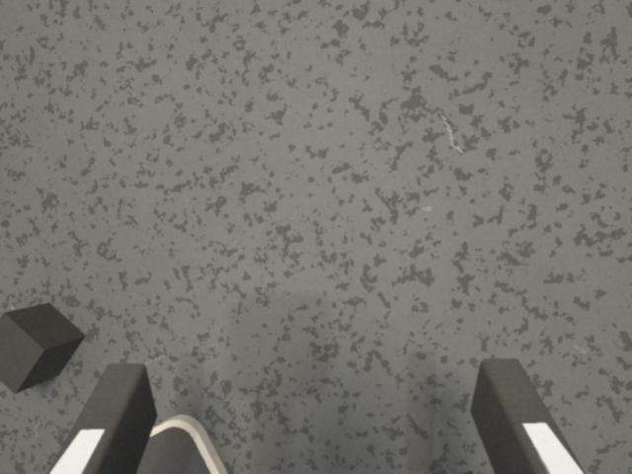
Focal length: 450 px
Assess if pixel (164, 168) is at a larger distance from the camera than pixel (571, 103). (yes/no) yes
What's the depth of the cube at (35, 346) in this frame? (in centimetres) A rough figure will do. approx. 17 centimetres
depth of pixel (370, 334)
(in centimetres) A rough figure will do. approx. 17 centimetres
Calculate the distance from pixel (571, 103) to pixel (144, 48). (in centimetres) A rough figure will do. approx. 16 centimetres
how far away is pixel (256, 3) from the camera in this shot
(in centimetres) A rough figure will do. approx. 17 centimetres
